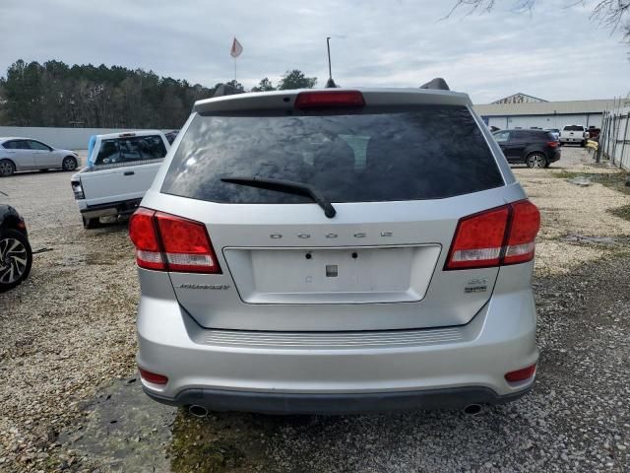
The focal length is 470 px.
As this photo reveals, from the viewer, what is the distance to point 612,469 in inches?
89.5

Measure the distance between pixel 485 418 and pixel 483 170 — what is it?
1490 mm

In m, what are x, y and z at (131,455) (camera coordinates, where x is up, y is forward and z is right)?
(-1.14, 2.45, -0.96)

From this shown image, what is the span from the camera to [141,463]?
239cm

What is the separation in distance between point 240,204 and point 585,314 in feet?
11.7

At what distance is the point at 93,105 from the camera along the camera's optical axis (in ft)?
237

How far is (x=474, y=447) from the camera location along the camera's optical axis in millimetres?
2453

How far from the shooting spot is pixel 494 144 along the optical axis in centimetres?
224

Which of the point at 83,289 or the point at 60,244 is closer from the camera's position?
the point at 83,289

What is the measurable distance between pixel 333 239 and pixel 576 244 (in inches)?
240

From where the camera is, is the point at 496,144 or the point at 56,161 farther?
the point at 56,161

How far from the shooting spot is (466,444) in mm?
2479

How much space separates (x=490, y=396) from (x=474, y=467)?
1.81 feet

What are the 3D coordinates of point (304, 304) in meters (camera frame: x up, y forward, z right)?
(-0.28, 1.96, -0.04)

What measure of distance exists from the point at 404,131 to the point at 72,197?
14.0 m

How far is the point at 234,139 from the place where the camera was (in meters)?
2.17

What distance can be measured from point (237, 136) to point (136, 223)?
60 cm

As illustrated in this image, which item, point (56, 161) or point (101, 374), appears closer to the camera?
point (101, 374)

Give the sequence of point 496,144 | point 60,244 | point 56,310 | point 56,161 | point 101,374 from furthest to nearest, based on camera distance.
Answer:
point 56,161 > point 60,244 > point 56,310 > point 101,374 > point 496,144

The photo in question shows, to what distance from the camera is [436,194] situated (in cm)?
195

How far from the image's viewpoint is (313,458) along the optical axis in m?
2.40

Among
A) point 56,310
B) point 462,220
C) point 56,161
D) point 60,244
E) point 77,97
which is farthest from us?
point 77,97

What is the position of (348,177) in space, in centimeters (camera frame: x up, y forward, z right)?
(25, 200, 14)
